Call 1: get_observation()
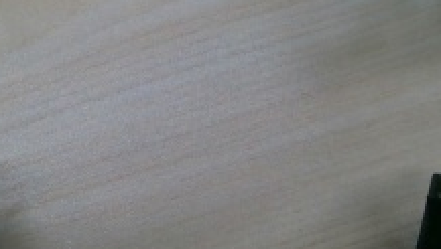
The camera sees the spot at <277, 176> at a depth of 10 centimetres.
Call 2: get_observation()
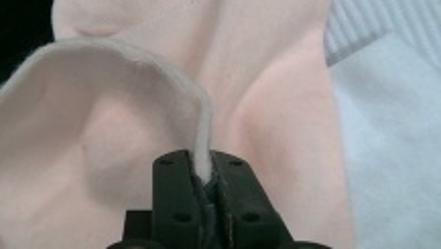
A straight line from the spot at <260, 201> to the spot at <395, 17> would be 9 centimetres long.
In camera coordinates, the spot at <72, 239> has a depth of 12 centimetres.
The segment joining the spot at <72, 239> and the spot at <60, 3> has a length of 8 centimetres.
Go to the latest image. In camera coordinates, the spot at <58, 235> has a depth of 12 centimetres.
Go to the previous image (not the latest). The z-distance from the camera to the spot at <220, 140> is 11 centimetres.
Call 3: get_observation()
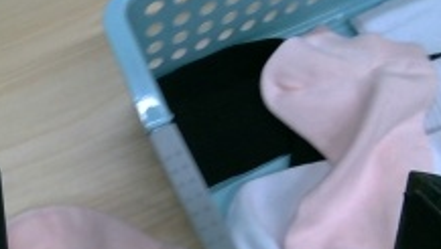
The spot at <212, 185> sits 24 centimetres from the camera.
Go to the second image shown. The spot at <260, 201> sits 9 centimetres from the camera.
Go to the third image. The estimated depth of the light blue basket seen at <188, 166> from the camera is 17 centimetres.
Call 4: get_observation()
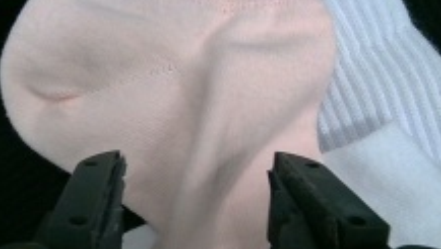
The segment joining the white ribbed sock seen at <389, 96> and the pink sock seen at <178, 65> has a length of 6 centimetres.
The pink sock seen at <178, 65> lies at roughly 12 centimetres from the camera.
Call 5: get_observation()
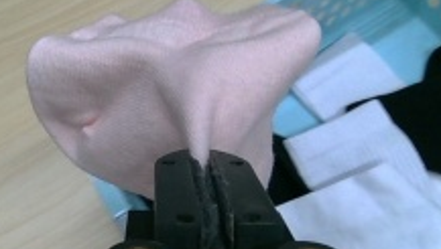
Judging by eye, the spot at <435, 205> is 29 centimetres from the camera.
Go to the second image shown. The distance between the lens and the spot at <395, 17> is 15 centimetres.
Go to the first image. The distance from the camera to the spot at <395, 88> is 12 centimetres.
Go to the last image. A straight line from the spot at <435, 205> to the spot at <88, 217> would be 22 centimetres long.
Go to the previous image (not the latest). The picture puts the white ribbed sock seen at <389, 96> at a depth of 13 centimetres.
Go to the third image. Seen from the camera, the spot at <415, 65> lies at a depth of 26 centimetres.
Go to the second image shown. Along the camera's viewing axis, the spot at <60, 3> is 15 centimetres out.
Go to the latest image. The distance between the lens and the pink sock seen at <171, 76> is 13 centimetres.
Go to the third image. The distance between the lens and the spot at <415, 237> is 9 centimetres.
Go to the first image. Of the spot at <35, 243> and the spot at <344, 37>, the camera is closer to the spot at <35, 243>.
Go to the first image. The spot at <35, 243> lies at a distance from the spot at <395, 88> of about 9 centimetres.
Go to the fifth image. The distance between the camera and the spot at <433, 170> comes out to 31 centimetres.
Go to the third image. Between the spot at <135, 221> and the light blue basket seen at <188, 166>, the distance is 9 centimetres.
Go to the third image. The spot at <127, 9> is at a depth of 19 centimetres.
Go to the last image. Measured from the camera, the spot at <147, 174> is 16 centimetres away.
